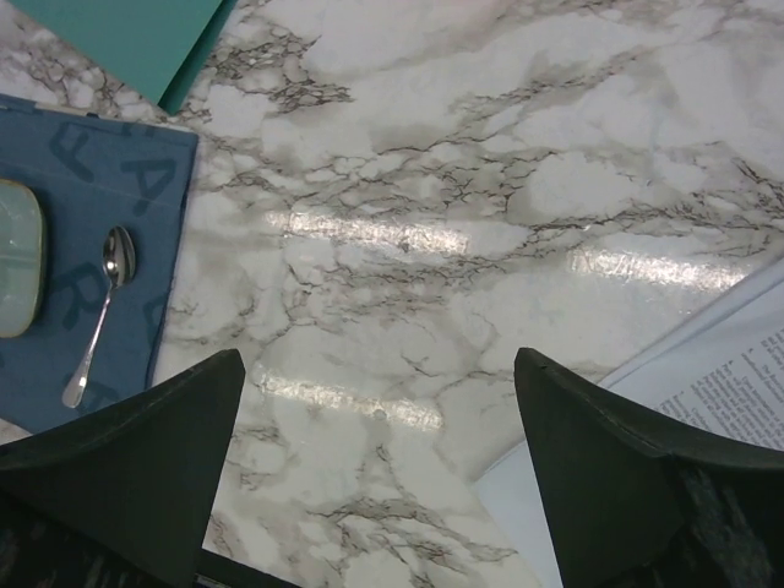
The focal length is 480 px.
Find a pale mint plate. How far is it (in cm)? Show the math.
Location: (20, 211)
Endpoints: (22, 185), (22, 333)
Apparent size = 333 − 185 = 148 px
True size ≈ 12.6 cm
Distance = focal length × true size / apparent size = 480 × 12.6 / 148 = 40.9 cm
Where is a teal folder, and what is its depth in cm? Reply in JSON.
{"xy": [153, 43], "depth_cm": 38.1}
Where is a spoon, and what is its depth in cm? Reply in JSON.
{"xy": [118, 245], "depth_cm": 39.5}
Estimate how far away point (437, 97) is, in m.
0.342
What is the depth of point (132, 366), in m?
0.406
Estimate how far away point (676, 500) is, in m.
0.064
